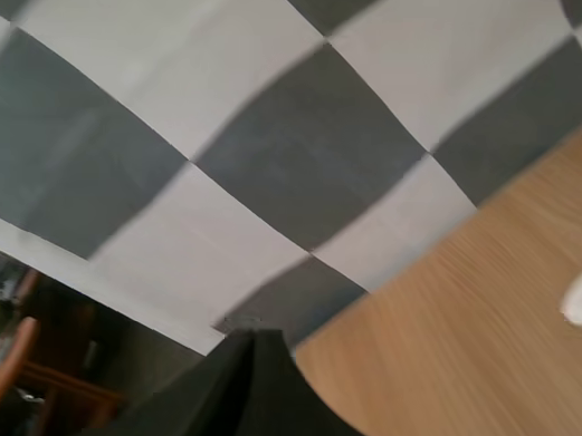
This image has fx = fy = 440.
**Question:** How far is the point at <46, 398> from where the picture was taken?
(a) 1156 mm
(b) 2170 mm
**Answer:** b

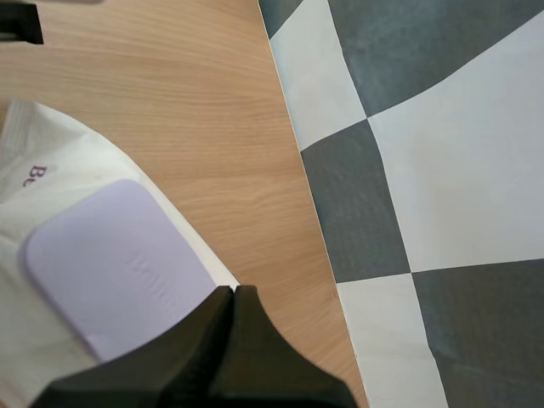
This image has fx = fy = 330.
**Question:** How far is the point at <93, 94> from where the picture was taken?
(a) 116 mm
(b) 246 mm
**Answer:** b

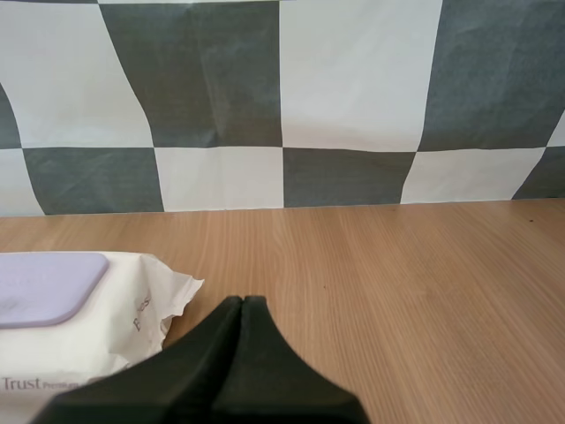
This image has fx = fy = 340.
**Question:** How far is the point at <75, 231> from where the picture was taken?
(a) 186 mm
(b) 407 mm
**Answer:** b

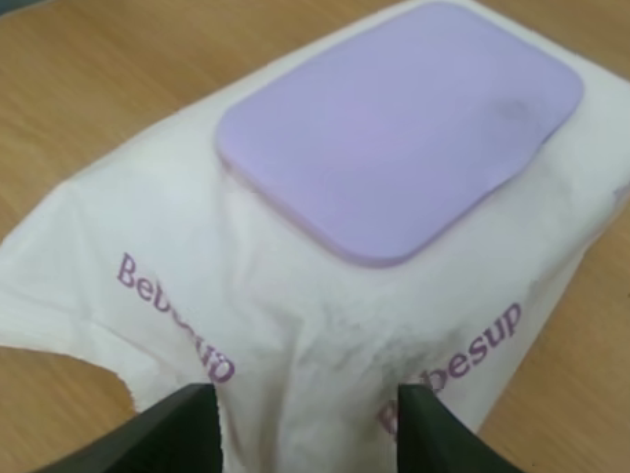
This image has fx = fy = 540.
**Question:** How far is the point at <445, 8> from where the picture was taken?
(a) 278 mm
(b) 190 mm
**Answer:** b

